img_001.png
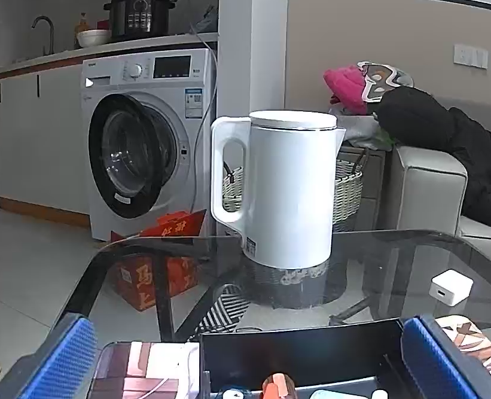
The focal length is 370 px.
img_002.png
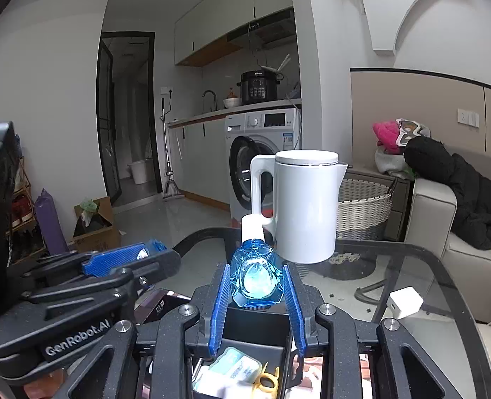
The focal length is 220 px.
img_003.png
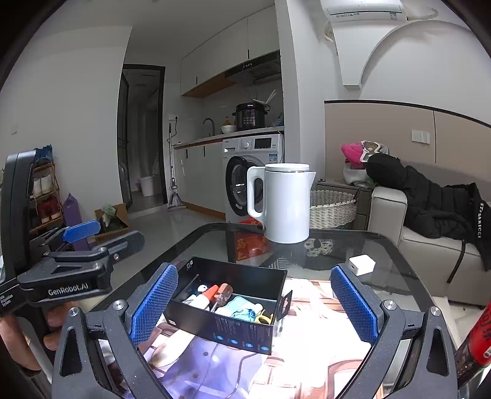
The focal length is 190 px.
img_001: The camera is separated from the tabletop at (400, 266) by fifty-five centimetres.
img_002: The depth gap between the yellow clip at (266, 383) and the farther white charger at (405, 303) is seven centimetres.
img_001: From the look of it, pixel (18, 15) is two hundred six centimetres from the camera.
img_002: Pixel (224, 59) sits two hundred fifteen centimetres from the camera.
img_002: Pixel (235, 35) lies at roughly one hundred fifty-three centimetres from the camera.
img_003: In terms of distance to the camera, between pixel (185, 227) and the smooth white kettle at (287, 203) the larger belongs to pixel (185, 227).
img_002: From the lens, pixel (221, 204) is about two hundred three centimetres away.
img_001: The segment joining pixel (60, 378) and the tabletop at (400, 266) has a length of fifty-six centimetres.
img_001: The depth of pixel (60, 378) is eight centimetres.
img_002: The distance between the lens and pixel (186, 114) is two hundred fifty-two centimetres.
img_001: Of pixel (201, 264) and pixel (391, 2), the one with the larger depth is pixel (391, 2).
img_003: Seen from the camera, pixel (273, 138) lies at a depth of one hundred twenty-eight centimetres.
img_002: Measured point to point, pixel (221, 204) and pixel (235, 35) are one hundred sixty-one centimetres apart.
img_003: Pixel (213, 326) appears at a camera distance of twenty-one centimetres.
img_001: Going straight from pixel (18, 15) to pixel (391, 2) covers two hundred forty-five centimetres.
